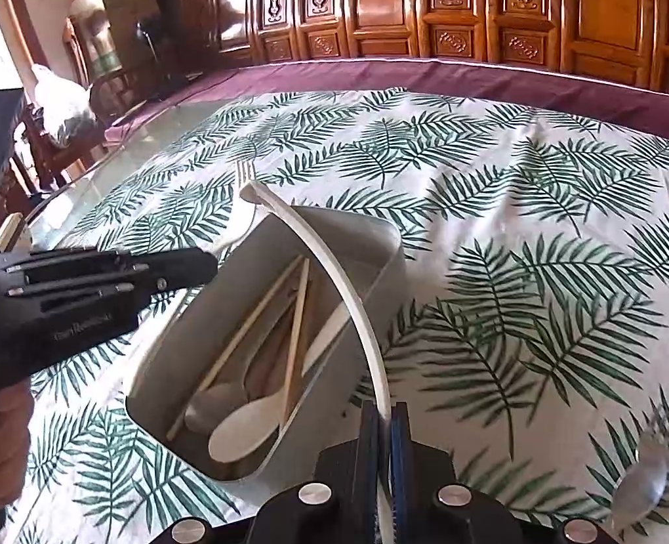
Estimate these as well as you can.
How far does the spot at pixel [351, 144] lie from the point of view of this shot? 506 mm
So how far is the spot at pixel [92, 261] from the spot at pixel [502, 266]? 285 mm
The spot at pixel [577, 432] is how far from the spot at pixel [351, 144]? 424 mm
